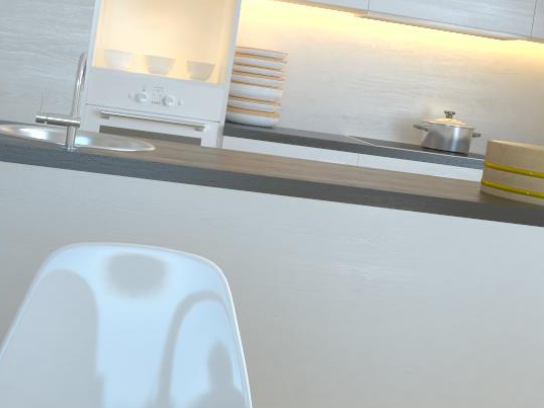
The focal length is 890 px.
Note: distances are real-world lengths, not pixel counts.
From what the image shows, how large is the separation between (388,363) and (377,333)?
0.26ft

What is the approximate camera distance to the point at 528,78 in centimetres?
459

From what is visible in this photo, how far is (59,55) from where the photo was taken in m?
3.63

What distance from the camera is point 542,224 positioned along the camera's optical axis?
2134mm

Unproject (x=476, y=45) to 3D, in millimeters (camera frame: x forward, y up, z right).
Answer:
(4516, 811, 1050)

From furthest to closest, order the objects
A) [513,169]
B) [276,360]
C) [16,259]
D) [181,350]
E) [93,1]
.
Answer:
[93,1] > [513,169] > [276,360] > [16,259] > [181,350]

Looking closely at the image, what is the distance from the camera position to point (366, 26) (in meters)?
4.41

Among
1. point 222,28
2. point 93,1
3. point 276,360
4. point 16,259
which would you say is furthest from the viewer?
point 222,28

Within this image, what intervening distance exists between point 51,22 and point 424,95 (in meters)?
1.91

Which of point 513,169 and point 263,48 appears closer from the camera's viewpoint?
point 513,169

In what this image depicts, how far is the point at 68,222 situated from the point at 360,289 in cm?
67

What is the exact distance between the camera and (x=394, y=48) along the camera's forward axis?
175 inches

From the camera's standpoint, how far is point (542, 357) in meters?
2.19

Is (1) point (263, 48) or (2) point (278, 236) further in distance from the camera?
(1) point (263, 48)

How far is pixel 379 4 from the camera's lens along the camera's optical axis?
401cm

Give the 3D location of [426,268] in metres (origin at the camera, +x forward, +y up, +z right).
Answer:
(2.10, -0.15, 0.36)

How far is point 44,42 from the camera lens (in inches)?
142

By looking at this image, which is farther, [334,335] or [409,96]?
[409,96]

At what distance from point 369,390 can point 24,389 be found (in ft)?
3.48

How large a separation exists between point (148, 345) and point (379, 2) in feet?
9.87

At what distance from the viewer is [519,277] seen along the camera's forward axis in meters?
2.14

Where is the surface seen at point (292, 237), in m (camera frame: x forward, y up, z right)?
(2.04, -0.07, 0.05)

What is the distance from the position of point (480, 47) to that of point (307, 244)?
9.21 ft
